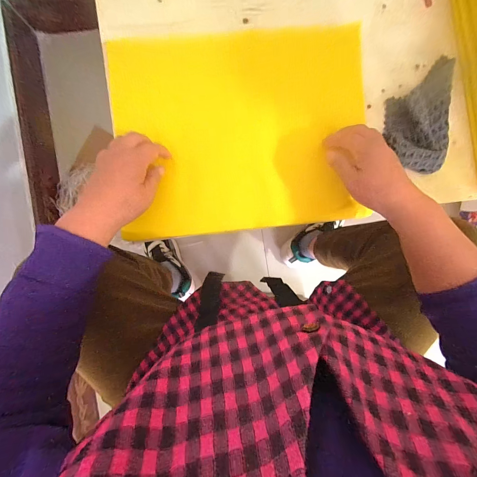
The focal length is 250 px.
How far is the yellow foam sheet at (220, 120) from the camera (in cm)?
36.4
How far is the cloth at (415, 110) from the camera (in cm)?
37.1
